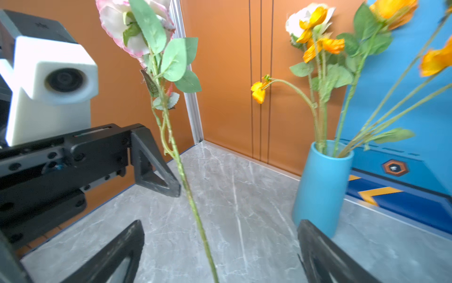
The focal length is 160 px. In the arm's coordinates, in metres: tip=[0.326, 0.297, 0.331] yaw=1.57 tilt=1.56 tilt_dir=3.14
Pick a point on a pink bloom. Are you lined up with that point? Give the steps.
Pink bloom: at (112, 9)
Spot straight below the gripper: below the image
Error right in the image ~ -0.083 m
Error up in the image ~ 0.120 m
Image right, in the arm's axes = (cos(yaw), sin(yaw)) = (cos(1.57), sin(1.57)) = (0.001, 1.000)
Image up, in the arm's axes = (-sin(yaw), cos(yaw)) = (-1.000, 0.001)
Move = error right * image right + error up * image up = -0.083 * (0.001, 1.000) + 0.120 * (-1.000, 0.001) = (-0.120, -0.083) m
Target = tip + move = (0.326, 0.297) + (-0.120, -0.083) = (0.206, 0.214) m
Length of the move = sqrt((-0.120)**2 + (-0.083)**2) = 0.146 m
Lined up (within 0.02 m)? 0.146 >= 0.02, so no
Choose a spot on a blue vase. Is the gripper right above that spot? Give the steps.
Blue vase: at (324, 182)
Spot straight below the gripper: below the image
Error right in the image ~ 0.191 m
Error up in the image ~ 0.177 m
Image right, in the arm's axes = (cos(yaw), sin(yaw)) = (cos(1.57), sin(1.57)) = (0.001, 1.000)
Image up, in the arm's axes = (-sin(yaw), cos(yaw)) = (-1.000, 0.001)
Move = error right * image right + error up * image up = 0.191 * (0.001, 1.000) + 0.177 * (-1.000, 0.001) = (-0.177, 0.191) m
Target = tip + move = (0.326, 0.297) + (-0.177, 0.191) = (0.149, 0.488) m
Length of the move = sqrt((-0.177)**2 + 0.191**2) = 0.260 m
Lined up (within 0.02 m)? 0.260 >= 0.02, so no
